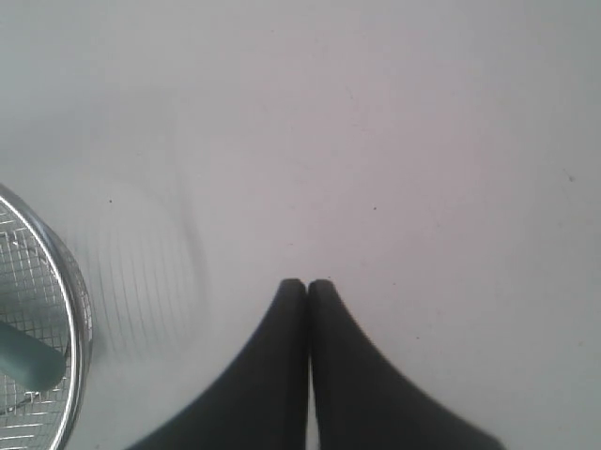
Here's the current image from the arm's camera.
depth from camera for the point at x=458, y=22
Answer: 249 millimeters
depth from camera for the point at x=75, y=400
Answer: 219 millimeters
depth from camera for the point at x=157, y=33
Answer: 279 millimeters
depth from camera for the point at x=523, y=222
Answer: 241 millimeters
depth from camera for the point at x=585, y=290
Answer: 236 millimeters
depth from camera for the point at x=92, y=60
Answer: 286 millimeters
